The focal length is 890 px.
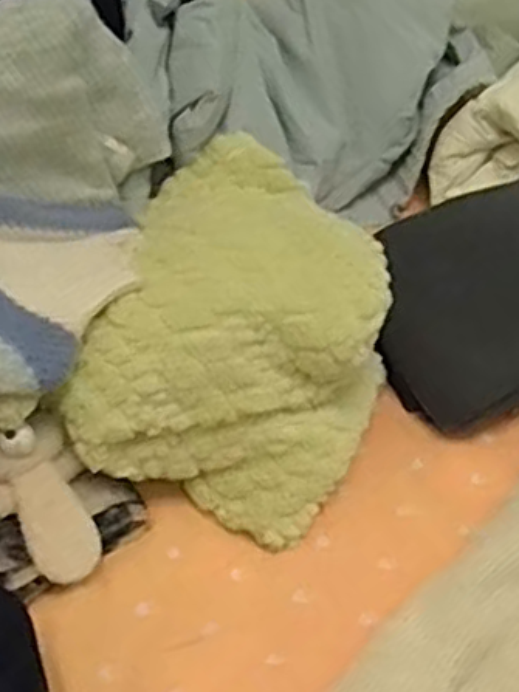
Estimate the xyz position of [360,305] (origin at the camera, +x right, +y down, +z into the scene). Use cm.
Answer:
(7.8, -3.1, 68.7)

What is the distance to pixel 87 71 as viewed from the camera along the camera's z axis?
766 mm

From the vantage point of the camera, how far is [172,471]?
2.257ft

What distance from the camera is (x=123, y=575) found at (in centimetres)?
67.0

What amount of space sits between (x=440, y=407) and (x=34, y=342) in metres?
0.353

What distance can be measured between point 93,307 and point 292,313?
0.488 feet

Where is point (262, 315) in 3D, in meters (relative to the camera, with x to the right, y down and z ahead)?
(0.002, -0.024, 0.670)

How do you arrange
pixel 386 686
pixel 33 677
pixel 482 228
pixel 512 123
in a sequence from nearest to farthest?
pixel 33 677 → pixel 386 686 → pixel 482 228 → pixel 512 123

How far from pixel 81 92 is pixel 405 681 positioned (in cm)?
52.2

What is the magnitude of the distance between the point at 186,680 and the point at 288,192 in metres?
0.440

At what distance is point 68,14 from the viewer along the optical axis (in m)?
0.713

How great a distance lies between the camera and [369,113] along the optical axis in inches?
38.86

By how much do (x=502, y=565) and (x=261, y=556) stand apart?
18.4cm

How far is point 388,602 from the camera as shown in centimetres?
69.4

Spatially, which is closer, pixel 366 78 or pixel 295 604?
pixel 295 604

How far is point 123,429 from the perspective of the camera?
0.652m

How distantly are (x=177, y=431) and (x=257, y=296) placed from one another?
0.119 meters

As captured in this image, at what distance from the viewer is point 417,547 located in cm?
73.1

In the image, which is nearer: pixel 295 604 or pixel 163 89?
pixel 295 604

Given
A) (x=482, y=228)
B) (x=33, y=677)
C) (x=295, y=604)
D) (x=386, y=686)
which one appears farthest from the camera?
(x=482, y=228)

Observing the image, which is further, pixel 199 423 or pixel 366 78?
pixel 366 78

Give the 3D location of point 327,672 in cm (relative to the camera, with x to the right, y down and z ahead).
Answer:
(4.9, 23.3, 64.5)

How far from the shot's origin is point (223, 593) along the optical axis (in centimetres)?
67.9
